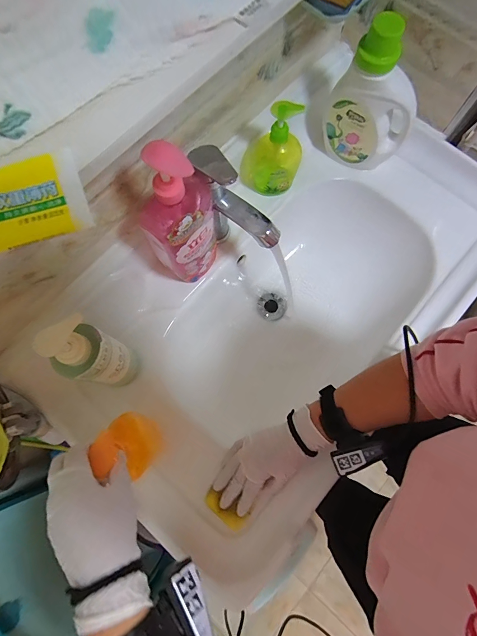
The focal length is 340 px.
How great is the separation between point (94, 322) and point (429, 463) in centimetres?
48.4

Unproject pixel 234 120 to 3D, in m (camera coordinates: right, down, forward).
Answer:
(-0.007, -0.319, 0.551)

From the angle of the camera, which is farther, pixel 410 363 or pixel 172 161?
pixel 410 363

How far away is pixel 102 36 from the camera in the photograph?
232 mm

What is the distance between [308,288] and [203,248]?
315 millimetres

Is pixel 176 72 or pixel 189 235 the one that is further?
pixel 189 235

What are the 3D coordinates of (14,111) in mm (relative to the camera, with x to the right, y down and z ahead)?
(-149, -138, 226)

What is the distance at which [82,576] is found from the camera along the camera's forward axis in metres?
0.276

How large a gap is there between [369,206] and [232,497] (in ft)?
1.812

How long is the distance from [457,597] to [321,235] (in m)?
0.574

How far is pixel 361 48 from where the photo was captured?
47.2 centimetres

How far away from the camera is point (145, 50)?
0.244 metres

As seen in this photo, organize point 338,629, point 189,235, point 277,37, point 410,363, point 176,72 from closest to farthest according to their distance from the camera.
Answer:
1. point 176,72
2. point 410,363
3. point 189,235
4. point 277,37
5. point 338,629

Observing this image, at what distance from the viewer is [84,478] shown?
31.8 cm

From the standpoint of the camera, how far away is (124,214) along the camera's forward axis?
496mm

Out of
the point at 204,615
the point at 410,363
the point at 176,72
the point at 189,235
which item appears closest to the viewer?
the point at 176,72

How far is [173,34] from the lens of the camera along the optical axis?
0.245m

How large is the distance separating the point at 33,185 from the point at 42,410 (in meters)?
0.396

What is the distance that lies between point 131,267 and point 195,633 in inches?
18.06

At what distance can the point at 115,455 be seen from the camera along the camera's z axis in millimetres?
359

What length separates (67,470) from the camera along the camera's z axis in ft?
1.044

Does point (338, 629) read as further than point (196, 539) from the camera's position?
Yes

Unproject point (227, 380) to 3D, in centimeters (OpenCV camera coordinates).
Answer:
(-2.3, 12.4, 67.6)
